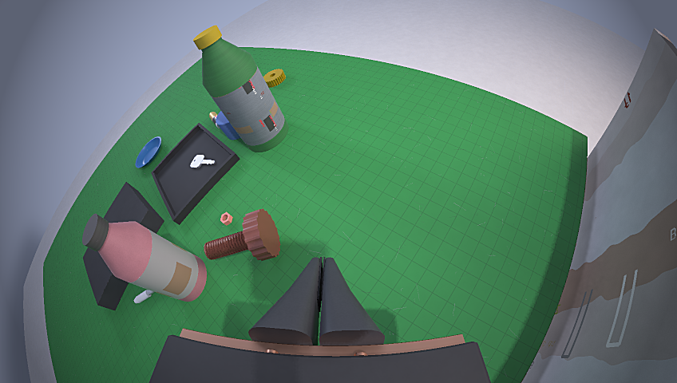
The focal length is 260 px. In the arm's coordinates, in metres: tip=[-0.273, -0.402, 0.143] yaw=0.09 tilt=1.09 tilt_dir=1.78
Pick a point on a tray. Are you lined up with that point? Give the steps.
Tray: at (189, 179)
Where the gripper would land if lowered vertically: (352, 289)
Offset right in the picture ≈ -0.243 m
Offset up in the picture ≈ 0.158 m
Picture right, in the arm's axes = (cos(yaw), sin(yaw)) = (cos(0.09), sin(0.09)) = (0.996, 0.090)
Picture up, in the arm's axes = (-sin(yaw), cos(yaw)) = (-0.090, 0.996)
Move = offset right × picture right + offset up × picture up = -0.243 × (0.996, 0.090) + 0.158 × (-0.090, 0.996) = (-0.256, 0.135) m
Target = tip + move = (-0.273, -0.402) + (-0.256, 0.135) = (-0.529, -0.267) m
Length of the move = √((-0.256)² + 0.135²) = 0.289 m
Lined up (within 0.02 m)? 0.289 ≥ 0.02, so no
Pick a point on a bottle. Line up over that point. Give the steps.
Bottle: at (146, 258)
Where the gripper would land if lowered vertically: (352, 289)
Offset right in the picture ≈ -0.166 m
Offset up in the picture ≈ 0.004 m
Picture right, in the arm's axes = (cos(yaw), sin(yaw)) = (cos(0.09), sin(0.09)) = (0.996, 0.090)
Picture up, in the arm's axes = (-sin(yaw), cos(yaw)) = (-0.090, 0.996)
Move = offset right × picture right + offset up × picture up = -0.166 × (0.996, 0.090) + 0.004 × (-0.090, 0.996) = (-0.166, -0.011) m
Target = tip + move = (-0.273, -0.402) + (-0.166, -0.011) = (-0.439, -0.413) m
Length of the move = √((-0.166)² + (-0.011)²) = 0.166 m
Lined up already (within 0.02 m)? 0.166 ≥ 0.02, so no
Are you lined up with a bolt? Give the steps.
Bolt: at (255, 236)
Where the gripper would land if lowered vertically: (352, 289)
Offset right in the picture ≈ -0.076 m
Offset up in the picture ≈ 0.039 m
Picture right, in the arm's axes = (cos(yaw), sin(yaw)) = (cos(0.09), sin(0.09)) = (0.996, 0.090)
Picture up, in the arm's axes = (-sin(yaw), cos(yaw)) = (-0.090, 0.996)
Move = offset right × picture right + offset up × picture up = -0.076 × (0.996, 0.090) + 0.039 × (-0.090, 0.996) = (-0.079, 0.032) m
Target = tip + move = (-0.273, -0.402) + (-0.079, 0.032) = (-0.352, -0.370) m
Length of the move = √((-0.079)² + 0.032²) = 0.085 m
Lined up (within 0.02 m)? 0.085 ≥ 0.02, so no
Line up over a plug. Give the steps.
Plug: at (143, 296)
Where the gripper would land if lowered vertically: (352, 289)
Offset right in the picture ≈ -0.273 m
Offset up in the picture ≈ -0.026 m
Picture right, in the arm's axes = (cos(yaw), sin(yaw)) = (cos(0.09), sin(0.09)) = (0.996, 0.090)
Picture up, in the arm's axes = (-sin(yaw), cos(yaw)) = (-0.090, 0.996)
Move = offset right × picture right + offset up × picture up = -0.273 × (0.996, 0.090) + (-0.026) × (-0.090, 0.996) = (-0.270, -0.050) m
Target = tip + move = (-0.273, -0.402) + (-0.270, -0.050) = (-0.543, -0.452) m
Length of the move = √((-0.270)² + (-0.050)²) = 0.275 m
Lined up already (within 0.02 m)? 0.275 ≥ 0.02, so no
